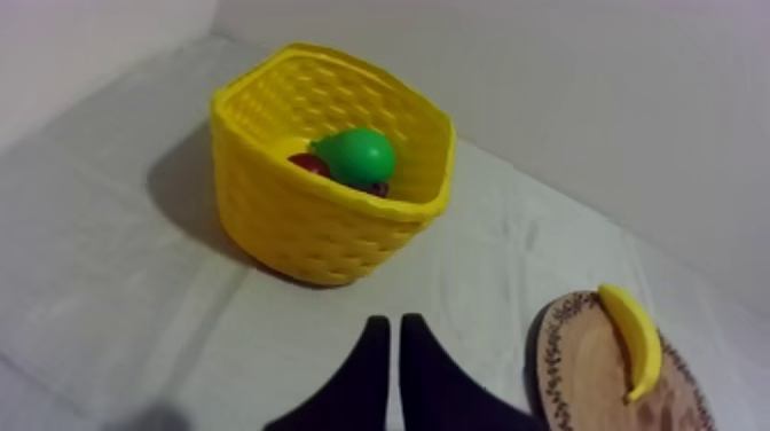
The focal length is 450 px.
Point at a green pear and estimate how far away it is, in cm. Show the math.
Position in the image: (359, 156)
Edge pixels: (325, 162), (393, 151)
Size in pixels = √((393 − 325)² + (162 − 151)²) = 69 px
Physical size ≈ 6.5 cm
Distance = focal length × physical size / size in pixels = 450 × 6.5 / 69 = 42.4 cm
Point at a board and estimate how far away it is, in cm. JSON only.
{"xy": [595, 383], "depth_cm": 37.1}
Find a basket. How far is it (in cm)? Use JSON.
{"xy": [299, 218], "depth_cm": 28.8}
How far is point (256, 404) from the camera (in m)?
0.258
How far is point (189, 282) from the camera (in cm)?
30.4
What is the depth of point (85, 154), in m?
0.346
